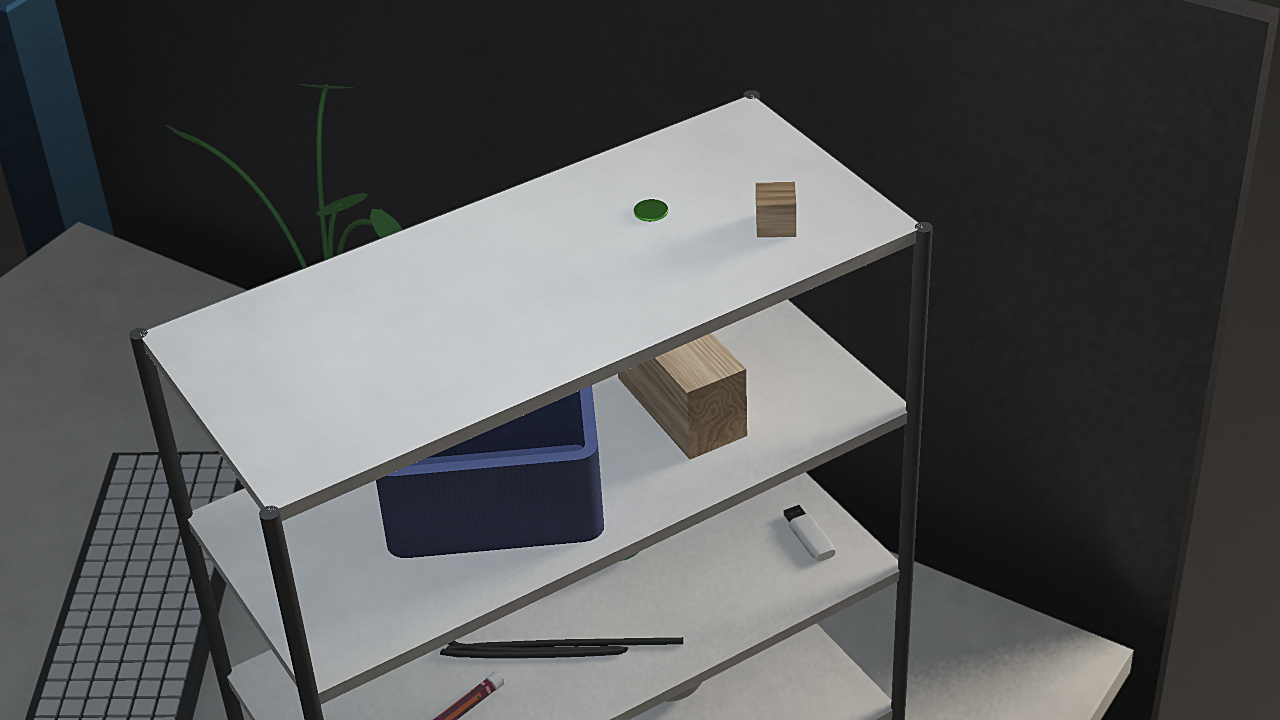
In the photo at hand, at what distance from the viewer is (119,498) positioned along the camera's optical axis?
1834mm

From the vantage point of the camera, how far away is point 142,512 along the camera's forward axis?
182.1 cm

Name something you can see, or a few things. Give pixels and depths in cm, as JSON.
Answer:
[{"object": "block", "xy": [693, 394], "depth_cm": 121.5}]

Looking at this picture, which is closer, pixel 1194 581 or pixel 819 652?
pixel 819 652

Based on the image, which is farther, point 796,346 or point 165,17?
point 165,17

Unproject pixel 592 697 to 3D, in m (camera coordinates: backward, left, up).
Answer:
(-1.285, 0.029, -0.207)

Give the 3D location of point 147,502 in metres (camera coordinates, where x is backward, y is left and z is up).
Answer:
(-1.826, 0.428, -0.124)

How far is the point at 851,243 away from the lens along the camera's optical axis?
117.6cm

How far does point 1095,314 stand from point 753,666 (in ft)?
1.209

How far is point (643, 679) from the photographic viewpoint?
1.295 meters

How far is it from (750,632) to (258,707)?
0.308 m

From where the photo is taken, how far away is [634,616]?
1.336m

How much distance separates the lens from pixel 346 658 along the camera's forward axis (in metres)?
1.135

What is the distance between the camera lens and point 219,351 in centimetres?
112.6

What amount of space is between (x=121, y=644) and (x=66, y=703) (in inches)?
2.78

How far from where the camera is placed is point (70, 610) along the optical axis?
1732 mm

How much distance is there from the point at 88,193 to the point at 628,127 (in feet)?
3.486

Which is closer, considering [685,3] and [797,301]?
[685,3]
